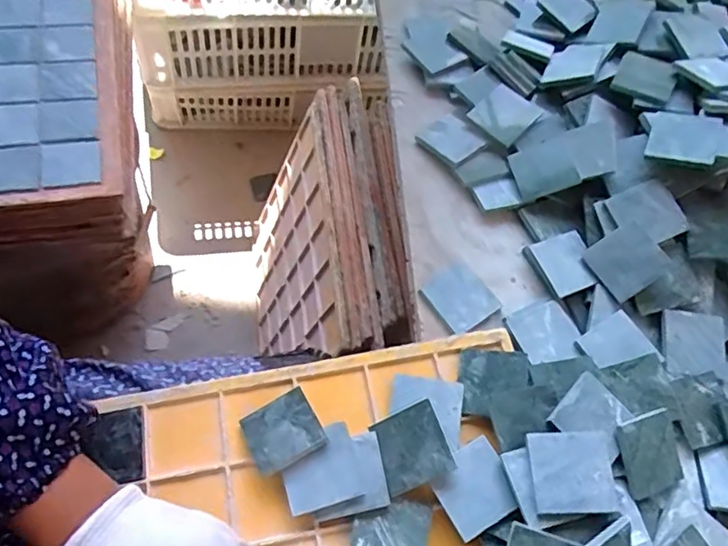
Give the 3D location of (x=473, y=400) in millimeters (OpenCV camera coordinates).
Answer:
(79, 92, 429)

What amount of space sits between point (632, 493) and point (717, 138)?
10.77 inches

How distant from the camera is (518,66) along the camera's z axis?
55.5 cm

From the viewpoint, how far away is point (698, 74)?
0.508 m

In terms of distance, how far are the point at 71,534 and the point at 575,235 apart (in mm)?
415

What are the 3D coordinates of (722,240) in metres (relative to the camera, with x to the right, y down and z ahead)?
(0.280, -0.025, 0.467)

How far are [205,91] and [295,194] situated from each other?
0.271 meters

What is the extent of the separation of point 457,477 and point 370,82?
0.746m

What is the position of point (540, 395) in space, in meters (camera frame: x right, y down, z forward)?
(0.122, 0.085, 0.413)

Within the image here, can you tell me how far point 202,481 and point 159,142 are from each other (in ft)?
2.474

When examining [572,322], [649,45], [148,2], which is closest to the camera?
[572,322]

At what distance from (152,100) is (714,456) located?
874 millimetres

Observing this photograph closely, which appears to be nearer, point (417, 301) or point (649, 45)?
point (417, 301)

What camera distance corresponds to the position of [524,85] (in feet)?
1.826

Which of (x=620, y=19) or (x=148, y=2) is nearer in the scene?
(x=620, y=19)

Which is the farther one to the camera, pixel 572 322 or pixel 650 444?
pixel 572 322

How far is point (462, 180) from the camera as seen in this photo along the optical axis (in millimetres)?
520

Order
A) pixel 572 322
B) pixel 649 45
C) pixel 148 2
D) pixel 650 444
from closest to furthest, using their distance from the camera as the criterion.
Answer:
pixel 650 444 < pixel 572 322 < pixel 649 45 < pixel 148 2

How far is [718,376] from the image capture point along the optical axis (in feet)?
1.503

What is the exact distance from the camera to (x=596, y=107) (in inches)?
20.36

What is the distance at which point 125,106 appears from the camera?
61.4cm

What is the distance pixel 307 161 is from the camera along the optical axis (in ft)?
2.405

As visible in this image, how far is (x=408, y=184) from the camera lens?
1.701 feet
